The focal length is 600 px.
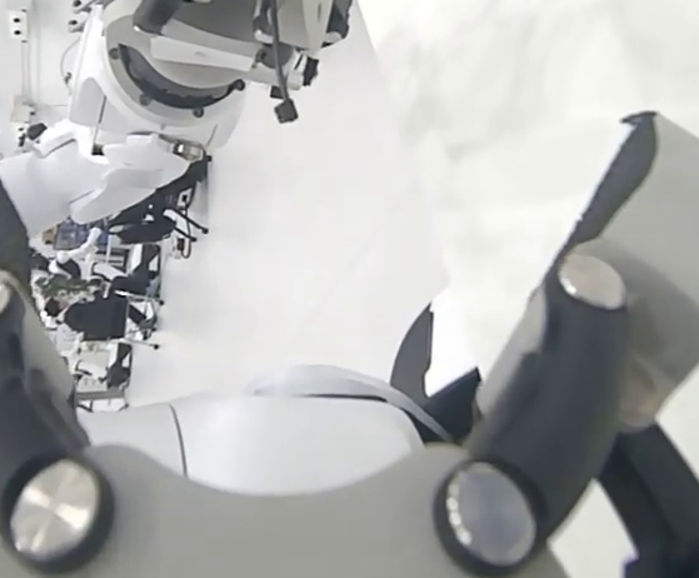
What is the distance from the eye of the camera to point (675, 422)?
0.699ft

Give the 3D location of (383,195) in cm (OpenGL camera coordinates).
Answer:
(11.5, 31.1, -178.6)

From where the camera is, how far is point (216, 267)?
141.69 inches

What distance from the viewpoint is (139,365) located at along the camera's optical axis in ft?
14.812

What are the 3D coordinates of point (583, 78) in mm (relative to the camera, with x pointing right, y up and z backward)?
(99, 89, -231)

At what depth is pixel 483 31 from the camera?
285mm

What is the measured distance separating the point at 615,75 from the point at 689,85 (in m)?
0.031

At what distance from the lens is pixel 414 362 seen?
995 mm

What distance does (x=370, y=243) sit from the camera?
1.865m

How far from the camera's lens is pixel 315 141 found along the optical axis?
7.567ft

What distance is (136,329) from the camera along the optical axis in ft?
14.471

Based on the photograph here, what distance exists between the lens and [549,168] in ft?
0.826

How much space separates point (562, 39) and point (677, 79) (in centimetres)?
5.9

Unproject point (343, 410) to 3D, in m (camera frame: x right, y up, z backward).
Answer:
(-0.005, -0.092, -0.521)

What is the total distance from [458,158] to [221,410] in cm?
29.6
